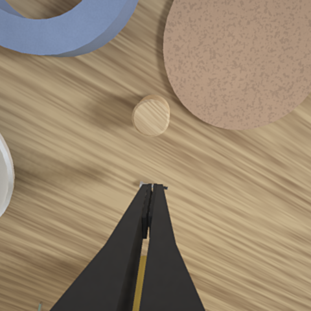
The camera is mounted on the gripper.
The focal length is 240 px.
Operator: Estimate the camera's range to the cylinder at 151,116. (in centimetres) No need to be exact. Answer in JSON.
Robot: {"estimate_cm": 13}
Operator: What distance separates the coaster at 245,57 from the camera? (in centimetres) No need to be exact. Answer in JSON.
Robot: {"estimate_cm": 14}
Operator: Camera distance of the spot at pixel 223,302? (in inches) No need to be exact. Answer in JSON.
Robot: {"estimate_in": 9}
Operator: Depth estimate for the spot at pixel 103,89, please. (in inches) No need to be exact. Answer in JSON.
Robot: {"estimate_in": 6}
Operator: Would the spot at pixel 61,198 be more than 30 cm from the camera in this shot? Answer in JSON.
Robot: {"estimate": false}
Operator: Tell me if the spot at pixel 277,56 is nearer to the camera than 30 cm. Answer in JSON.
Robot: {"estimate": true}
